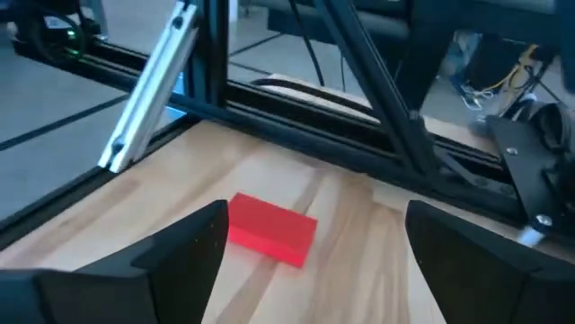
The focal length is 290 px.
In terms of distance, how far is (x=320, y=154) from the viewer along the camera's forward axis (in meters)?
0.288

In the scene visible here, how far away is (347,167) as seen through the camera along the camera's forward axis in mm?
278

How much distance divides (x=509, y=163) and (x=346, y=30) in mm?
196

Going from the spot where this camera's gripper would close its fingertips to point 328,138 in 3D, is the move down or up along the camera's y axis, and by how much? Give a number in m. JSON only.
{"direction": "up", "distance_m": 0.044}

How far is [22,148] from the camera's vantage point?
23.5 centimetres

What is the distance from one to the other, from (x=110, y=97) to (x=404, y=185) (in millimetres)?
326

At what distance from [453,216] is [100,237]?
0.193 metres

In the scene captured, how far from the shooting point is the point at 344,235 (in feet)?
0.680

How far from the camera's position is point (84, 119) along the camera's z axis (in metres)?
0.281

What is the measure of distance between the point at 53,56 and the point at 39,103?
9.7 centimetres

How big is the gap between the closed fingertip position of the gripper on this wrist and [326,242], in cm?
9.8

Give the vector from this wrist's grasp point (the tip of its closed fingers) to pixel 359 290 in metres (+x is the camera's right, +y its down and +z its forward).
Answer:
(0.031, 0.057, 0.064)

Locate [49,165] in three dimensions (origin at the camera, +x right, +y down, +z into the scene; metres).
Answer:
(-0.186, 0.001, 0.222)

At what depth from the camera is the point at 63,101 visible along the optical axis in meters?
0.304

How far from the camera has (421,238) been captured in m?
0.094

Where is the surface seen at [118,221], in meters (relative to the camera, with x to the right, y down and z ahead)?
(-0.113, 0.038, 0.190)

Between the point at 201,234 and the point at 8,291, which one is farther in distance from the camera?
the point at 201,234

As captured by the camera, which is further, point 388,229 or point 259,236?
point 388,229

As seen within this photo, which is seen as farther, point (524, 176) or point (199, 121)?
point (199, 121)

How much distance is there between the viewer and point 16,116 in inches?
10.58

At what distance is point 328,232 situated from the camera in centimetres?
20.7

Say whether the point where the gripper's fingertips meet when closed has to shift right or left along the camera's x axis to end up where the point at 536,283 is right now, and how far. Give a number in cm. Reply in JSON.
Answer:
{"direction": "right", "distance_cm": 3.7}

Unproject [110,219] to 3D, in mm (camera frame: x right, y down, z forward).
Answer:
(-119, 37, 191)

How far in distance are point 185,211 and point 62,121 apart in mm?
172

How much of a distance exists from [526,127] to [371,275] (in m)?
0.285

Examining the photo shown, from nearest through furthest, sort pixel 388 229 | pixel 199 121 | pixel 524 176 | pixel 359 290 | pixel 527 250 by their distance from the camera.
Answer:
pixel 527 250 < pixel 359 290 < pixel 388 229 < pixel 524 176 < pixel 199 121

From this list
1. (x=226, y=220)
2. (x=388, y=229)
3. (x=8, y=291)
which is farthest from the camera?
(x=388, y=229)
